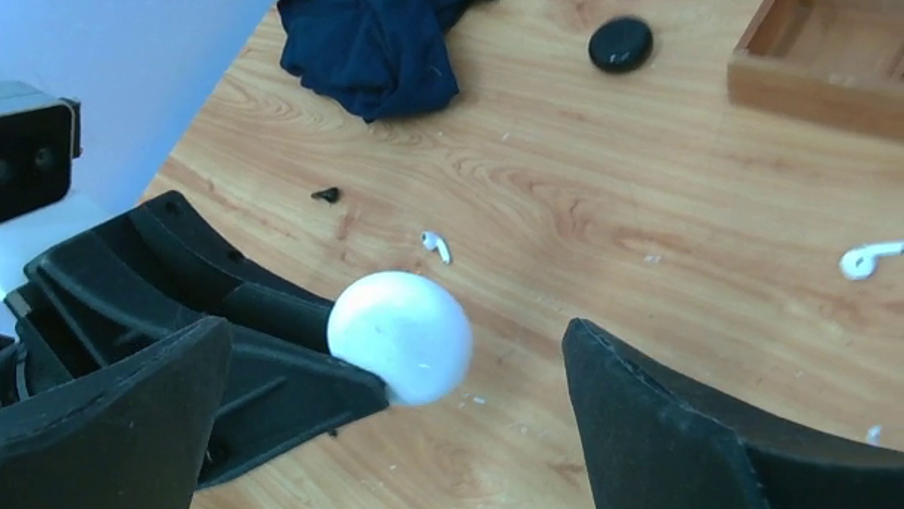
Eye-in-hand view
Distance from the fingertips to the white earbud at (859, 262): thirty-two centimetres.
